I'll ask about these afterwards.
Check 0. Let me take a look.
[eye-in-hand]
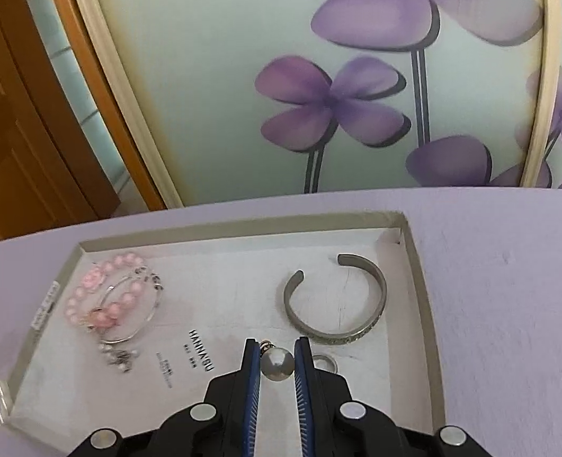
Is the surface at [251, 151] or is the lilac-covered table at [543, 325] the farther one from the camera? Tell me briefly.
the surface at [251, 151]

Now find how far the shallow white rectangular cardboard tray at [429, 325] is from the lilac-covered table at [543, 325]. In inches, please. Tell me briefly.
Approximately 3.8 inches.

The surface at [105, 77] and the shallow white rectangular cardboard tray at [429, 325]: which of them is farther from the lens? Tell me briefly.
It's the surface at [105, 77].

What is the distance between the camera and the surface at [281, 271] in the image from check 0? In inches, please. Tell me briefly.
9.2 inches from the camera.

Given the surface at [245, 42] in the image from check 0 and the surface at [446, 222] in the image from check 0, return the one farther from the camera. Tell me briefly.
I think the surface at [245, 42] in the image from check 0.

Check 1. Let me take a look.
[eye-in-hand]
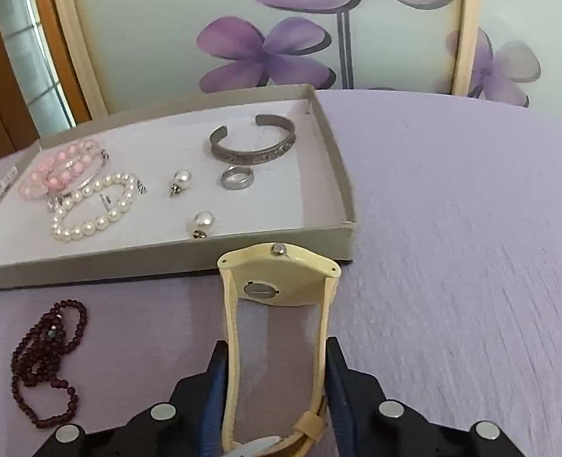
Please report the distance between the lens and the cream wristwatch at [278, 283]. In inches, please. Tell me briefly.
It's 5.1 inches away.

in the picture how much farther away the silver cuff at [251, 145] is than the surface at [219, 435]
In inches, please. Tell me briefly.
The silver cuff at [251, 145] is 6.6 inches farther back.

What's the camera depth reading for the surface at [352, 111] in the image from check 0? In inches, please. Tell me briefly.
The depth is 22.5 inches.

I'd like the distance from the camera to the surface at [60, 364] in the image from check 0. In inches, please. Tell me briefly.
Depth: 8.1 inches.

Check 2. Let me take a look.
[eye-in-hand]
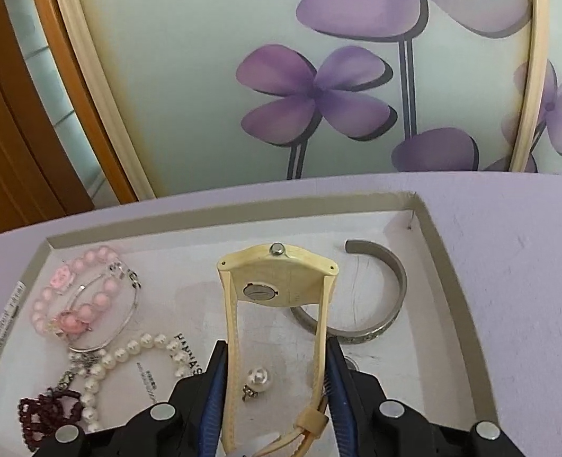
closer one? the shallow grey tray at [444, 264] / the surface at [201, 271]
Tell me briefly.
the shallow grey tray at [444, 264]

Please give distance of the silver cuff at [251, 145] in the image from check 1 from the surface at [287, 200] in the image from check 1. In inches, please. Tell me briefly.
I get 2.9 inches.

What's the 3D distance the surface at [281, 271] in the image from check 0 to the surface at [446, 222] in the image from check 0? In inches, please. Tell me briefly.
It's about 5.6 inches.

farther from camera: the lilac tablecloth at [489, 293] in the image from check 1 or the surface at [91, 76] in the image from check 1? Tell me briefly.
The surface at [91, 76] in the image from check 1 is further away.

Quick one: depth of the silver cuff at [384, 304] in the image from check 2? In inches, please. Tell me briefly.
6.7 inches.

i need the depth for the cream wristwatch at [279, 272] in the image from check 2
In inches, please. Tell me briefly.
Estimated at 4.9 inches.

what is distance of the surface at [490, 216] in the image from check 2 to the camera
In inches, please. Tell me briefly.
The surface at [490, 216] in the image from check 2 sits about 8.3 inches away.

